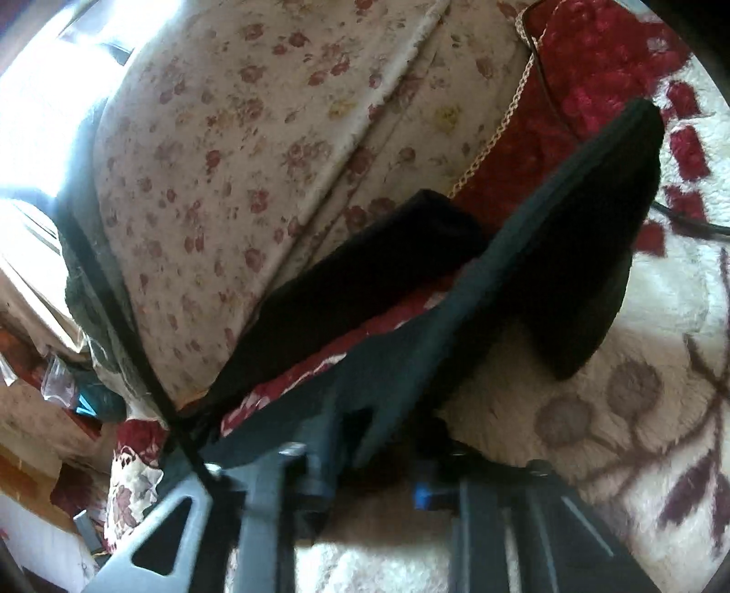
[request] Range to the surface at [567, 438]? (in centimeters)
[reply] 8.0
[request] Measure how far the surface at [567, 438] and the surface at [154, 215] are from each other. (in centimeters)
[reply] 49.3
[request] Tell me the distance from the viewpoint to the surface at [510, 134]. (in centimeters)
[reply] 15.7
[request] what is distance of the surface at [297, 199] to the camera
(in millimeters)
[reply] 235
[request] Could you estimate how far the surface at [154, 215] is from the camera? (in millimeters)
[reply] 304
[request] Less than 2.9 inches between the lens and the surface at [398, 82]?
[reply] Nope
